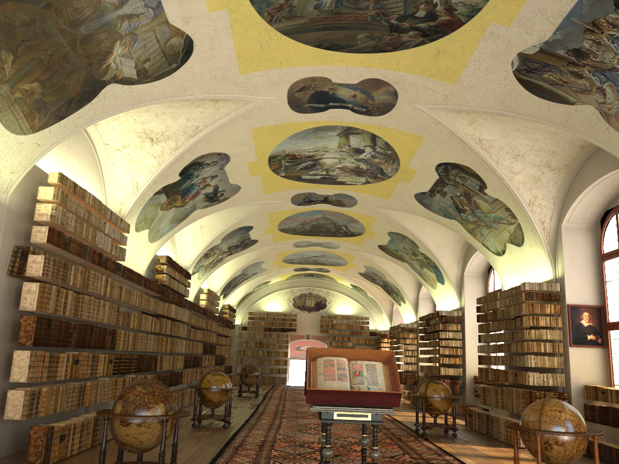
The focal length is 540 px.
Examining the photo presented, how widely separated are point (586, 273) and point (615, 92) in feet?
18.8

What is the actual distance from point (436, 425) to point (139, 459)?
8880 millimetres

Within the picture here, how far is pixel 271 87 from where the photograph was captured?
11247 mm

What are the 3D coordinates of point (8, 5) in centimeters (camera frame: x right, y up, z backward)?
(-367, 289, -652)

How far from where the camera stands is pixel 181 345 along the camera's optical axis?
1939 centimetres

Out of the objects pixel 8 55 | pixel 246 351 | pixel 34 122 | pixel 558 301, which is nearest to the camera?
pixel 8 55

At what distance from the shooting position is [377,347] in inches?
1487

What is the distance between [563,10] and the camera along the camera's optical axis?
7805 mm

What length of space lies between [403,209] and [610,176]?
7.75 meters

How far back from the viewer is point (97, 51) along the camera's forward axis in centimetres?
816

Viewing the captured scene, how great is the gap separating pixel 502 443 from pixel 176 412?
28.5 feet

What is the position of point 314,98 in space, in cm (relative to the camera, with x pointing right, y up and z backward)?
(11, 321, -1190)

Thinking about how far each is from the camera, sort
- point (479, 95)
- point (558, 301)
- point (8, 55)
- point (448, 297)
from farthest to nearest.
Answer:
point (448, 297) > point (558, 301) > point (479, 95) > point (8, 55)

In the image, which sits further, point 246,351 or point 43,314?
point 246,351

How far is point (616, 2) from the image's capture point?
23.8ft

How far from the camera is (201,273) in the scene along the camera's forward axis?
2321 cm

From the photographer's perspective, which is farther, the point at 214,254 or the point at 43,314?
the point at 214,254

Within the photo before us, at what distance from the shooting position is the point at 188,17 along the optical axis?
8.43 metres

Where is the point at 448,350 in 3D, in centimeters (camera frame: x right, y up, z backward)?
(525, -407, -2030)

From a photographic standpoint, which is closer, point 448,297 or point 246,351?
point 448,297

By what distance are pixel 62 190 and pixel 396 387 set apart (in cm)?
675

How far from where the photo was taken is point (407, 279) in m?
28.4

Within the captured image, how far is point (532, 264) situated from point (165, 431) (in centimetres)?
1080
